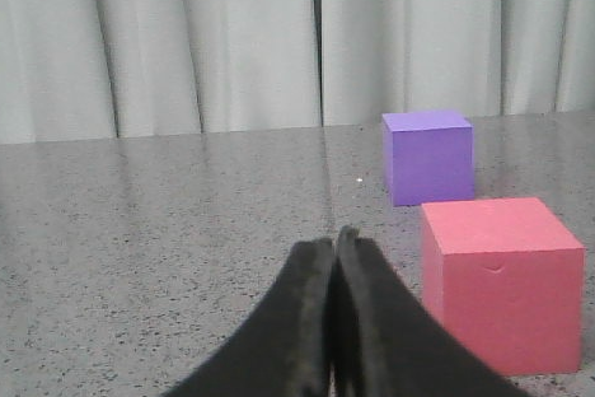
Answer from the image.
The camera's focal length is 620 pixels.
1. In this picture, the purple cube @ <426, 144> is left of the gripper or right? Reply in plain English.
Compared with the jaws, the purple cube @ <426, 144> is off to the right.
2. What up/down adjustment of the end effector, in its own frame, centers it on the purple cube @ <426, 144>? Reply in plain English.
For the arm to point straight at the purple cube @ <426, 144>, its up/down shift in gripper coordinates is 9.5 centimetres down.
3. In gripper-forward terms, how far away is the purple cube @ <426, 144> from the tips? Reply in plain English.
In the pointing direction, the distance still to close between the jaws and the purple cube @ <426, 144> is 33.5 centimetres.
